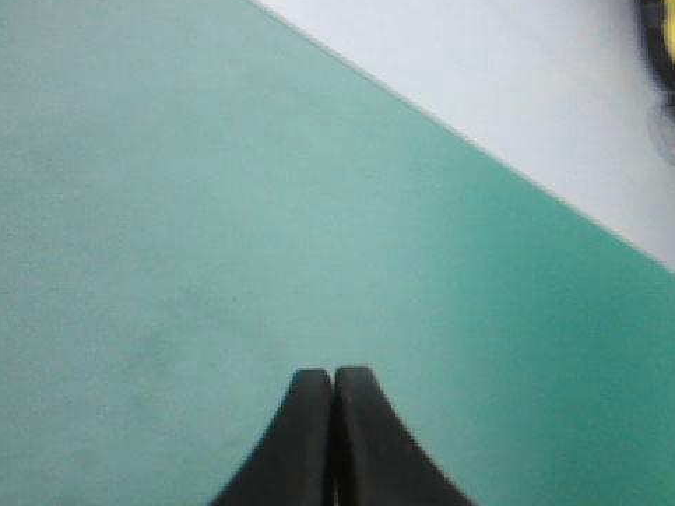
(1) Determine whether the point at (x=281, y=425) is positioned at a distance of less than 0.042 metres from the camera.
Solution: No.
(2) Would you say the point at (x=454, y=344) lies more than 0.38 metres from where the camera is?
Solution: Yes.
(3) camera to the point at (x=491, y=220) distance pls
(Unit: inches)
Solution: Roughly 25 inches.
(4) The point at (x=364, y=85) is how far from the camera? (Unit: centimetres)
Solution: Roughly 55 centimetres.
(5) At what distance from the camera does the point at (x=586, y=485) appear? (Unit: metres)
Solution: Roughly 0.60 metres.
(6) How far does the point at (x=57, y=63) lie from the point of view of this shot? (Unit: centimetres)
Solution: Roughly 36 centimetres.
